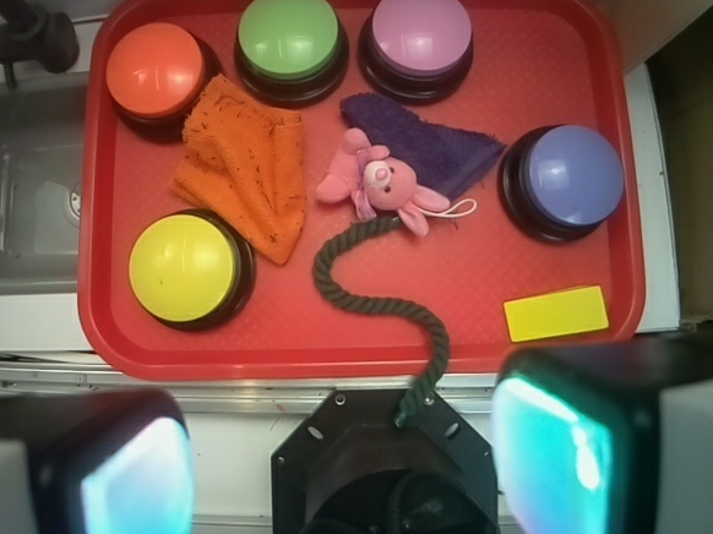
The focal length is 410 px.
deeper object, the surface at (343,219) vs the yellow button: the surface at (343,219)
the red tray near (343,343) depth (from camera): 29.4 centimeters
the surface at (207,273) camera distance: 25.8 centimeters
the surface at (63,60) / the orange button near (157,72) distance: 11.0 centimeters
